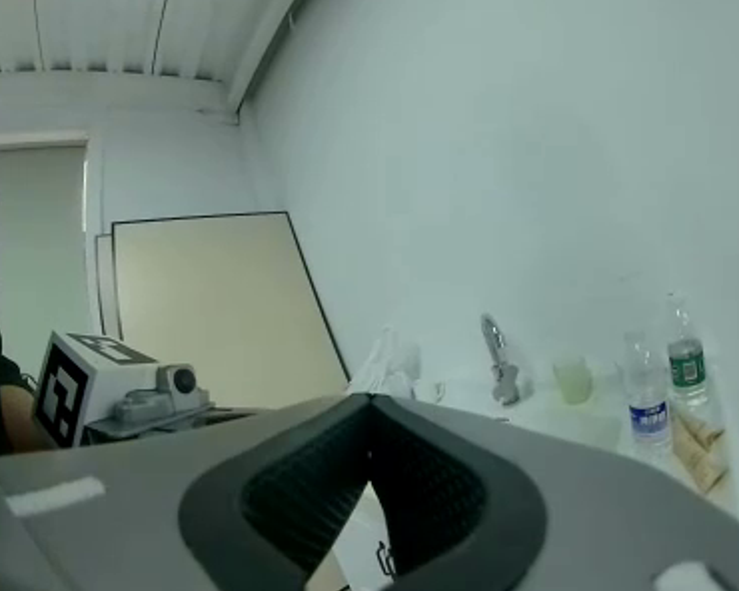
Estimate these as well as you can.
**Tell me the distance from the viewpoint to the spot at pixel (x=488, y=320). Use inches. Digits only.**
27.7

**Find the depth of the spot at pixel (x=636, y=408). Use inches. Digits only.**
14.0

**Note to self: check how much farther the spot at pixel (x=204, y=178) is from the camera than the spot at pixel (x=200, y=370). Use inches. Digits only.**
19.5

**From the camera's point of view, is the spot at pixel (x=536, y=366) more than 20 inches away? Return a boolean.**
true

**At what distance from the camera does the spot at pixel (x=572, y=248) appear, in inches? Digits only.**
24.7

